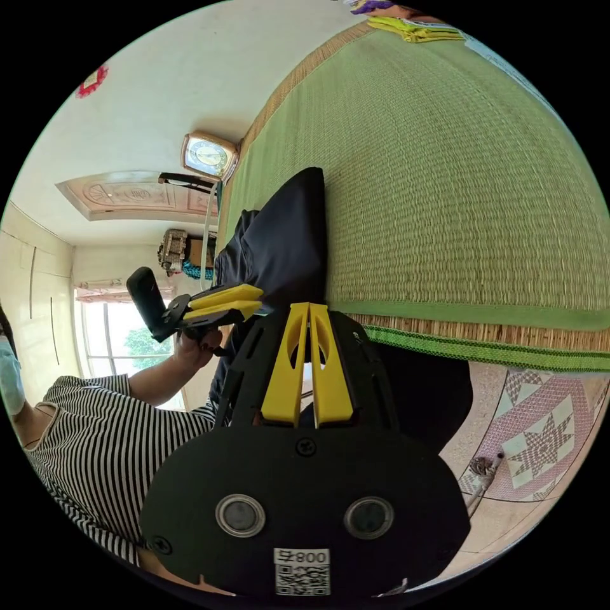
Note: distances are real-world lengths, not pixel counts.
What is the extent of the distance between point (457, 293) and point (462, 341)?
0.042 m

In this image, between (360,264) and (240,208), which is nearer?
(360,264)

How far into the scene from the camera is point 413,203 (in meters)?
0.147

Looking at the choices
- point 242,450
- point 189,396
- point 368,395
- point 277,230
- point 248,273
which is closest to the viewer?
point 242,450

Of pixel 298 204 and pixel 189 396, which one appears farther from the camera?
pixel 189 396

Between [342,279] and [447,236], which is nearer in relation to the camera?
[447,236]

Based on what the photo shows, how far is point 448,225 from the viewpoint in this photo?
0.405 ft

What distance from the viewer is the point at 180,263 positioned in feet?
7.391

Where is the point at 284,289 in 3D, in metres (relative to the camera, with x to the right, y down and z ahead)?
(-0.040, -0.036, 0.302)

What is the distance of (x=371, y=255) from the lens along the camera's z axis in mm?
199

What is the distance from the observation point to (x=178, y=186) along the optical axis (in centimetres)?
124.7

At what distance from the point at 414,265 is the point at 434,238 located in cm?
3.4

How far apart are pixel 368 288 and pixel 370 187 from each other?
5.25 inches

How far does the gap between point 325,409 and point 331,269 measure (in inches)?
8.46

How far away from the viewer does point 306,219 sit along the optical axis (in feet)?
0.817

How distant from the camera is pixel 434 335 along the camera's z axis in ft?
0.460

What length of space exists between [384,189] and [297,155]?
28.3 centimetres

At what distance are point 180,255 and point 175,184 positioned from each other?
4.329ft

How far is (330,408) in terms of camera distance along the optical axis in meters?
0.062

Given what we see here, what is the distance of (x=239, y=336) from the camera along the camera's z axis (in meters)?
0.556

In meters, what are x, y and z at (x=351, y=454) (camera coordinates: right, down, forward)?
(0.013, 0.043, 0.042)

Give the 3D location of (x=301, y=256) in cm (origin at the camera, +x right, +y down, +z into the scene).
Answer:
(-1.0, -8.4, 27.0)

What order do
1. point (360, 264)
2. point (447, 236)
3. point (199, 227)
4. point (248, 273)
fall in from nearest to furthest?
point (447, 236)
point (360, 264)
point (248, 273)
point (199, 227)
